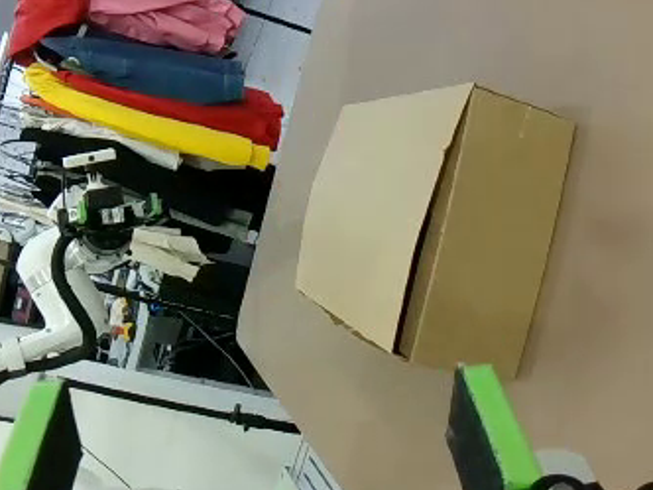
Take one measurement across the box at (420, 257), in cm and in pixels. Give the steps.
Real size ≈ 18.2 cm
Opposite edges: (397, 352), (464, 85)
Apparent size = sqrt((464 - 397)^2 + (352 - 85)^2) = 275 px
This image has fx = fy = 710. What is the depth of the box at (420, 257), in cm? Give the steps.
Distance from the camera = focal length * real size / apparent size = 710 * 18.2 / 275 = 47.0 cm
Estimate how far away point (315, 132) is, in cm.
102.0
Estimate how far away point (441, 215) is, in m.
0.44
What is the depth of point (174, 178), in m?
2.12
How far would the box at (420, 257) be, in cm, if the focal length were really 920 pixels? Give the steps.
Distance from the camera = focal length * real size / apparent size = 920 * 18.2 / 275 = 60.9 cm
